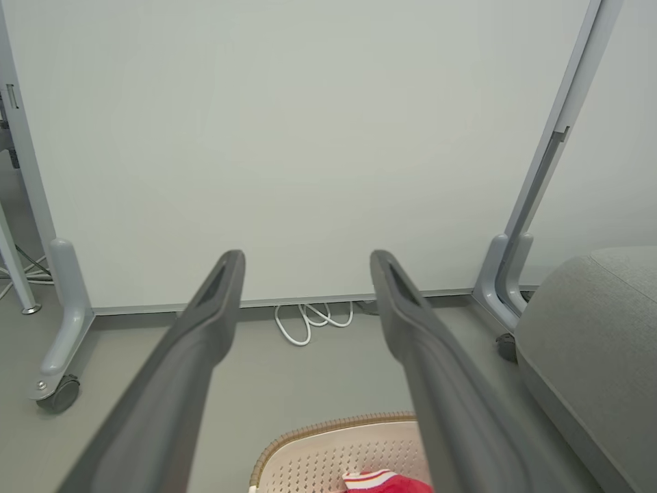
Which is nearer in depth, the spot at (293, 222) or the spot at (575, 304)? the spot at (575, 304)
Which is nearer in depth, the spot at (231, 61) or the spot at (555, 429)? the spot at (231, 61)
Which is nearer in depth, the spot at (181, 216) or the spot at (483, 177)? the spot at (181, 216)
